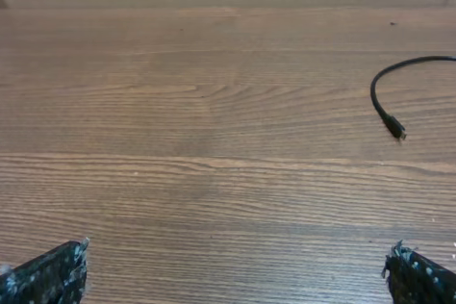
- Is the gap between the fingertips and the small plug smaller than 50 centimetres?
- Yes
